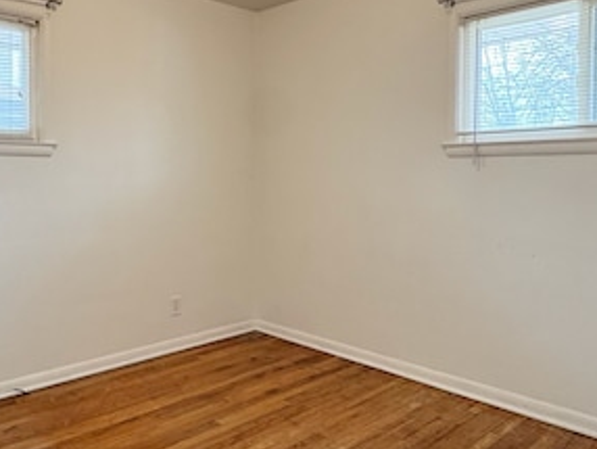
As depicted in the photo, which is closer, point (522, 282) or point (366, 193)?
point (522, 282)

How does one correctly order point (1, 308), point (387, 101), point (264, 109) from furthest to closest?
point (264, 109) > point (387, 101) > point (1, 308)

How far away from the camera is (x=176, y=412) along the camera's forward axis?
2766 mm

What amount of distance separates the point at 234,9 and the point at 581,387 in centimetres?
322

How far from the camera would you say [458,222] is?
3.23 meters

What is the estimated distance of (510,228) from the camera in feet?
10.0

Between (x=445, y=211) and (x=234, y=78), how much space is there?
185 centimetres

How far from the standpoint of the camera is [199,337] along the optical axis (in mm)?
3891

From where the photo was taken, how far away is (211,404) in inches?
114

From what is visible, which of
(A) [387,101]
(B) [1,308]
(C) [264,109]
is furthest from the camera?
(C) [264,109]

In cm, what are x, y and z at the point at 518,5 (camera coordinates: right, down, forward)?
(112, -117, 295)

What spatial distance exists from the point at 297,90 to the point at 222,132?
636mm

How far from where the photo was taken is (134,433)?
2523mm

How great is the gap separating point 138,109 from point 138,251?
37.3 inches

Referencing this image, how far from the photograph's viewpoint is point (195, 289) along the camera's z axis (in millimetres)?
3857

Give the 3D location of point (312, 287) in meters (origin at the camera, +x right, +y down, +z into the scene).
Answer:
(0.05, 0.43, 3.95)

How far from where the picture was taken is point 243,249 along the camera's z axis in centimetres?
421

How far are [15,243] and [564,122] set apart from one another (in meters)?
2.97

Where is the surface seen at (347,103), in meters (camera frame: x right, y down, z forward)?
(0.29, -0.83, 3.63)

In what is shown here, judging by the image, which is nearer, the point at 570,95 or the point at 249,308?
the point at 570,95

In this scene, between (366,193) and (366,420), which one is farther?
(366,193)

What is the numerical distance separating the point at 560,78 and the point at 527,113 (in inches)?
8.9

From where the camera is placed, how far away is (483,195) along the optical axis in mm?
3134
